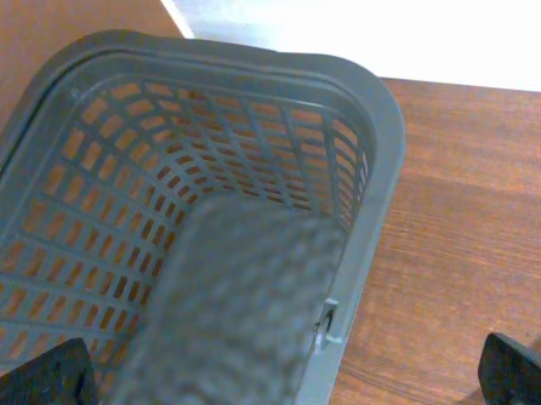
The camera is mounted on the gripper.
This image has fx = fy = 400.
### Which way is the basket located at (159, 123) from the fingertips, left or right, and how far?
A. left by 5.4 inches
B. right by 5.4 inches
A

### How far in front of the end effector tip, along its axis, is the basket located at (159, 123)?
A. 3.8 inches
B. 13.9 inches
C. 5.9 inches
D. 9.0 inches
B

